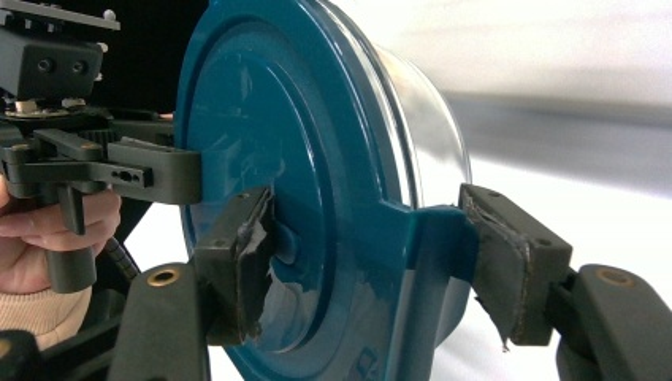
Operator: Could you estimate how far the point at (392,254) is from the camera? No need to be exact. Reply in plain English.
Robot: The point at (392,254) sits about 3 inches away.
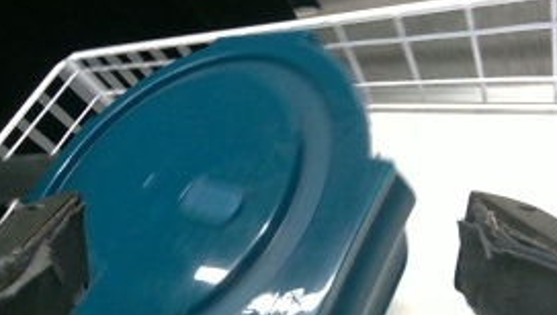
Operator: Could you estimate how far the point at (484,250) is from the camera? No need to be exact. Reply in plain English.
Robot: The point at (484,250) sits about 4 inches away.
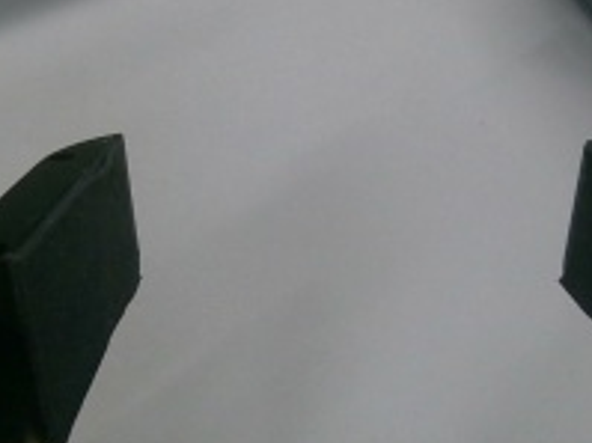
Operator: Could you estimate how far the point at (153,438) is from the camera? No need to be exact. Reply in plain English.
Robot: The point at (153,438) sits about 6 inches away.
